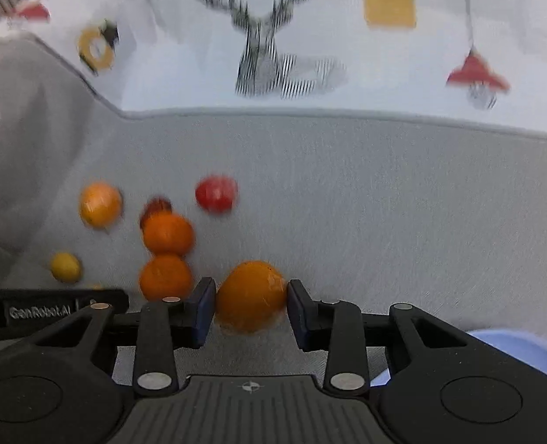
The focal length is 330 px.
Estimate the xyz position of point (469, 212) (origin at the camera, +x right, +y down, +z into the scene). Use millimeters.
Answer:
(156, -6, 227)

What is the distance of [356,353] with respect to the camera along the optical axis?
2.79 inches

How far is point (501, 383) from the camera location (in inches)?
1.95

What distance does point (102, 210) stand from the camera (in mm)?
251

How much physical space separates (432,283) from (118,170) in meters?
0.30

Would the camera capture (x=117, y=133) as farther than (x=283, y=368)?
Yes

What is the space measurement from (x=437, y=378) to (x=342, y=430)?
25 millimetres

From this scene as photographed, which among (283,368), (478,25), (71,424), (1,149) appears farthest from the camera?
(478,25)

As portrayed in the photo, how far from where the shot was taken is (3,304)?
5.92 inches

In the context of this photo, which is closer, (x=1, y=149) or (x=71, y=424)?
(x=71, y=424)

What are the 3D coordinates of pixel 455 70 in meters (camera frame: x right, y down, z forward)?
(0.204, -0.164, 0.293)

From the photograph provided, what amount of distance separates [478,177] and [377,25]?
0.670ft

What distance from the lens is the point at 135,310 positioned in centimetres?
22.3

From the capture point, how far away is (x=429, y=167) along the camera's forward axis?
0.26 m

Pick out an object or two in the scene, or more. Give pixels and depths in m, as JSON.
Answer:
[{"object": "orange", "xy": [250, 295], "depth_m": 0.137}]

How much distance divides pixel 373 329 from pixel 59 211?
31.8 cm

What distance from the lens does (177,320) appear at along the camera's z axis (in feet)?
0.32

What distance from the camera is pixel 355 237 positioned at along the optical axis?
233mm
